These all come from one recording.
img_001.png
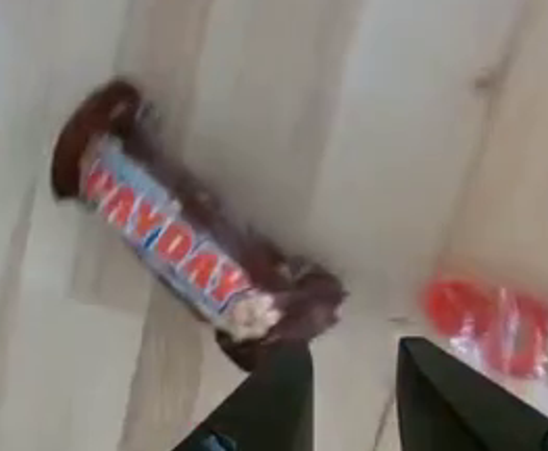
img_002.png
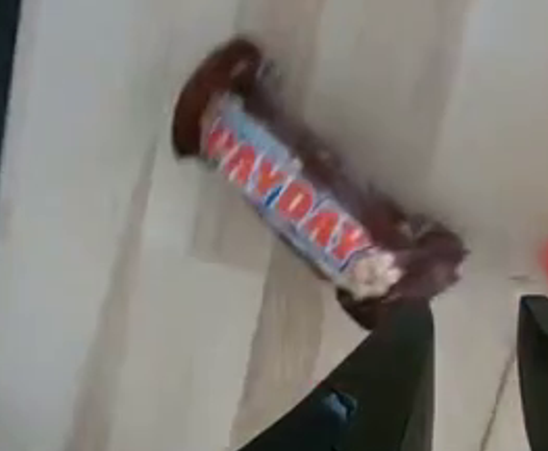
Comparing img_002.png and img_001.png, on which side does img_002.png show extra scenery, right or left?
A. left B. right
A. left
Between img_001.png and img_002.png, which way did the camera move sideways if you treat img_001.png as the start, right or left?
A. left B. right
A. left
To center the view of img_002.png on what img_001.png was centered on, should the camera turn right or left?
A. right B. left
A. right
